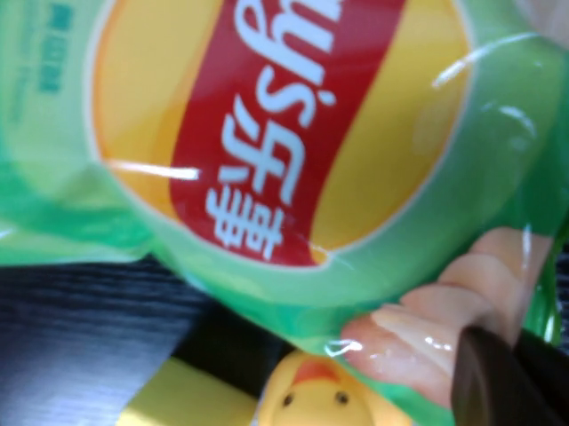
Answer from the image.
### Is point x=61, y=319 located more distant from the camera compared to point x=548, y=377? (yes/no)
Yes

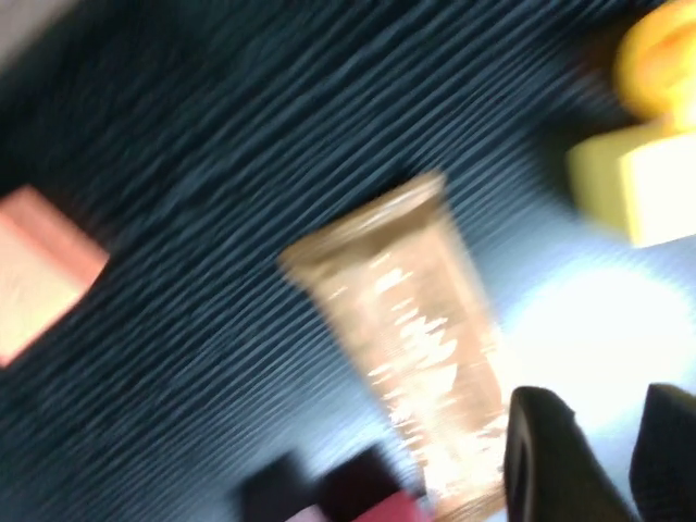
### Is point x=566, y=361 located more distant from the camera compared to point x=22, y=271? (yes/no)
Yes

